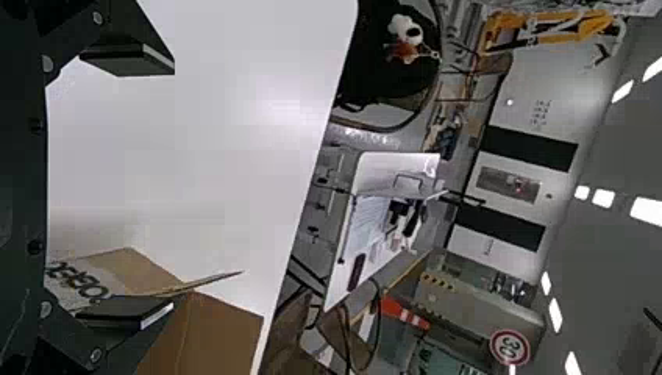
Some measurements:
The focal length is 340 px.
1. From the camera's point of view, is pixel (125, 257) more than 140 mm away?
Yes
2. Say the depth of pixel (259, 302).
607 mm
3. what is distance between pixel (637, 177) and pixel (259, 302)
6143 mm
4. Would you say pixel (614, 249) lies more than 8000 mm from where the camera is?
No
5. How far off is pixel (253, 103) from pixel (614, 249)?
5906 mm
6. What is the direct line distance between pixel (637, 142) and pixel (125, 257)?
7043 mm
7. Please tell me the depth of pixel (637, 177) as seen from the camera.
4776 mm
